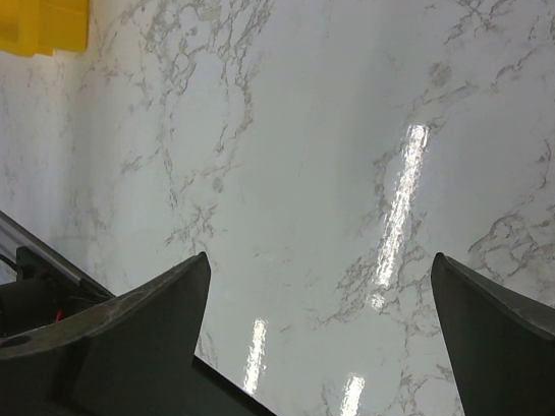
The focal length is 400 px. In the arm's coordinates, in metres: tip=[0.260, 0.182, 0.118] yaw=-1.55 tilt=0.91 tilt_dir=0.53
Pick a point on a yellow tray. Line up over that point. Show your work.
Yellow tray: at (44, 1)
Going straight down, the gripper lands at: (417, 227)
Offset right in the picture ≈ -0.335 m
Offset up in the picture ≈ 0.191 m
Picture right, in the arm's axes = (cos(yaw), sin(yaw)) = (cos(-1.55), sin(-1.55)) = (0.021, -1.000)
Picture up, in the arm's axes = (-sin(yaw), cos(yaw)) = (1.000, 0.021)
Move = offset right * picture right + offset up * picture up = -0.335 * (0.021, -1.000) + 0.191 * (1.000, 0.021) = (0.184, 0.339) m
Goal = tip + move = (0.260, 0.182) + (0.184, 0.339) = (0.444, 0.521) m
Distance to move = sqrt(0.184^2 + 0.339^2) = 0.386 m
Lined up to begin with (within 0.02 m)? 0.386 >= 0.02, so no
